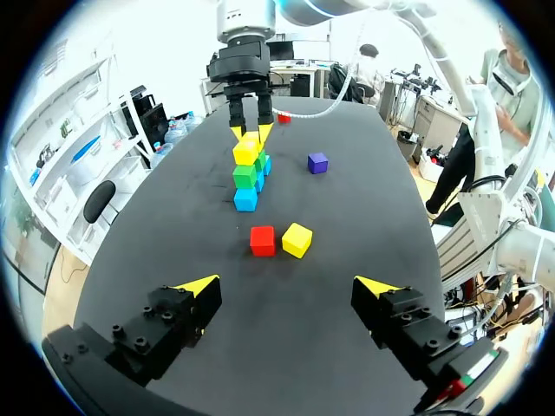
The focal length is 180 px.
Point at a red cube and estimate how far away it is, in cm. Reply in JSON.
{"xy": [263, 238], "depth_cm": 24.0}
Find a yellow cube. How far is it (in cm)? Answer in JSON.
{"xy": [296, 240], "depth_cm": 23.5}
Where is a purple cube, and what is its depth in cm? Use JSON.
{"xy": [316, 159], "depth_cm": 34.4}
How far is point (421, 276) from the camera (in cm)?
21.2
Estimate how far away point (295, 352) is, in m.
0.17
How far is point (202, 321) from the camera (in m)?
0.07
